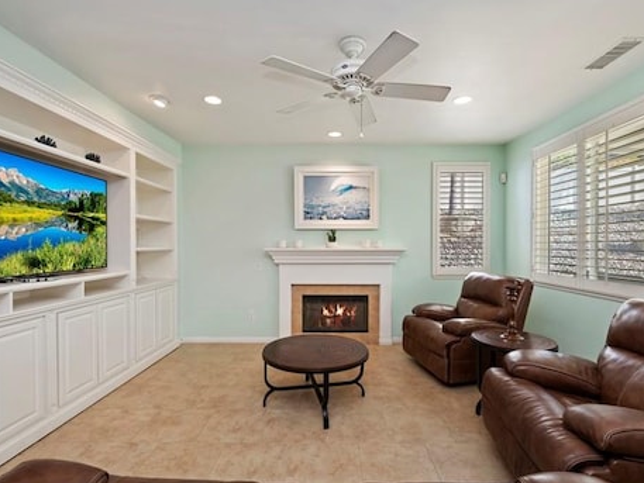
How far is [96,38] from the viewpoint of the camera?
2.28m

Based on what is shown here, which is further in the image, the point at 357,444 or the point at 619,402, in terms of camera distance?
the point at 357,444

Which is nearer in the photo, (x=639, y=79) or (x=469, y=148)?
(x=639, y=79)

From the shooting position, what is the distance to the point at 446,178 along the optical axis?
4603 millimetres

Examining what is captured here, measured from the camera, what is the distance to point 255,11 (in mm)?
1977

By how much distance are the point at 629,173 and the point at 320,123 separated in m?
2.75

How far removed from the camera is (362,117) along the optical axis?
9.33ft

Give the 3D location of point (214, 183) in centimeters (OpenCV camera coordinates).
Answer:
(-142, -77, 470)

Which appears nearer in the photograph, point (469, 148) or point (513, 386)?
point (513, 386)

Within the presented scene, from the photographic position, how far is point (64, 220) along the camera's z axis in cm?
293

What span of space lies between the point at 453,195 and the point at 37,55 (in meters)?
4.32

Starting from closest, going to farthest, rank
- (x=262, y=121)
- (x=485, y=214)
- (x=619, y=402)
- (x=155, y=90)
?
(x=619, y=402), (x=155, y=90), (x=262, y=121), (x=485, y=214)

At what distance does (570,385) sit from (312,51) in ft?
8.68

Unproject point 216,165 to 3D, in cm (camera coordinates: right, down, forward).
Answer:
(-139, -101, 469)

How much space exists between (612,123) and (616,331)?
5.76ft

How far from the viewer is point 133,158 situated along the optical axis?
3.57 metres

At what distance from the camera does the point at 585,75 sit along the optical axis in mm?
2645

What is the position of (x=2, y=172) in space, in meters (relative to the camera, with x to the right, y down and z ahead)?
(-2.11, -0.46, 2.38)

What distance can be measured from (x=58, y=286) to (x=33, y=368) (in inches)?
27.8

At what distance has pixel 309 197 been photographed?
15.2 ft

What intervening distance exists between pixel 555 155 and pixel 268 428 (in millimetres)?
3701

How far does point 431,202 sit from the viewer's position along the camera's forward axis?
4618mm

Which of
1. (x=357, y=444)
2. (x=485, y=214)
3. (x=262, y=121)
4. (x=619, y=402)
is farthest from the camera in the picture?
(x=485, y=214)
